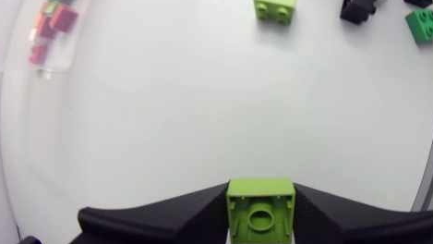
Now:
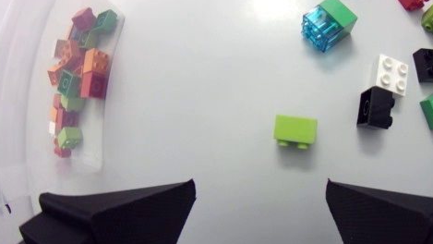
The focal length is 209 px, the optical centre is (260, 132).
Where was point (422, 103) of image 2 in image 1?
[407, 18]
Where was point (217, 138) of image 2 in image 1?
[193, 17]
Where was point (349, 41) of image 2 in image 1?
out of view
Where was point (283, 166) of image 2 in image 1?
[259, 44]
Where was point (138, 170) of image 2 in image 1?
[106, 60]
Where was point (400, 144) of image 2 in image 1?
[385, 46]
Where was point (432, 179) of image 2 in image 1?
[421, 95]
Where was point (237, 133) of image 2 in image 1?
[215, 12]
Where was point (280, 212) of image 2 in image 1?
[251, 96]
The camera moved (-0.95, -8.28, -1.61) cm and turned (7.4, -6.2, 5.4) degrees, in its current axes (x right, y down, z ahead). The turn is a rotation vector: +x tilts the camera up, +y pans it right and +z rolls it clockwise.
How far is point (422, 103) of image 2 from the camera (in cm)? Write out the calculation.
In image 1: (407, 18)
Lens distortion: too large to triangulate
Estimated depth: about 16.2 cm
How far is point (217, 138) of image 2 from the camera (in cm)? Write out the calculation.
In image 1: (193, 17)
Lens distortion: too large to triangulate
Estimated depth: about 19.7 cm
